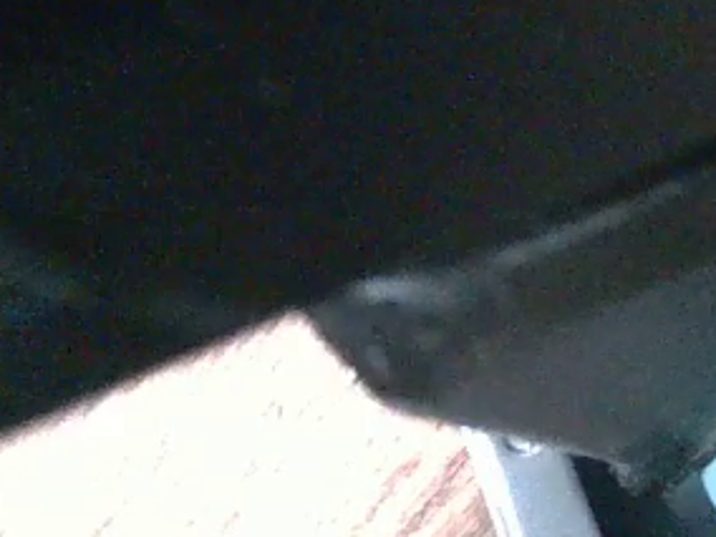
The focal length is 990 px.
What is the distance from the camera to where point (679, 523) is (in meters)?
0.080

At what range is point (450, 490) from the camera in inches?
6.92

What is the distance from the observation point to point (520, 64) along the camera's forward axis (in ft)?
0.082

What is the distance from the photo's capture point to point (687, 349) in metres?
0.040

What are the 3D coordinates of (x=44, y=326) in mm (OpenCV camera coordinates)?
(-8, 2, 27)

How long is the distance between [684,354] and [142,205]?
0.98 inches

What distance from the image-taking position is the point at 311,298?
28mm

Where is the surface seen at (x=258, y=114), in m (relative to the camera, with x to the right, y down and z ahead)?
(-0.002, -0.004, 0.025)

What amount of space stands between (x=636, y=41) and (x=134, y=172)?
1.3 centimetres

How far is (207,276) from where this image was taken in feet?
0.087

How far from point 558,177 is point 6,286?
14mm

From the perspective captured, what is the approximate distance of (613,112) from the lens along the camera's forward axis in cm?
2.6

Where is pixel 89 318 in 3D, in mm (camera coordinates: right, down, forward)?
(-7, 1, 27)

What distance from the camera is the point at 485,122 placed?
2.6 centimetres

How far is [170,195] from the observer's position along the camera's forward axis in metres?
0.025

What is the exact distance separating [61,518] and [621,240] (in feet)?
0.926
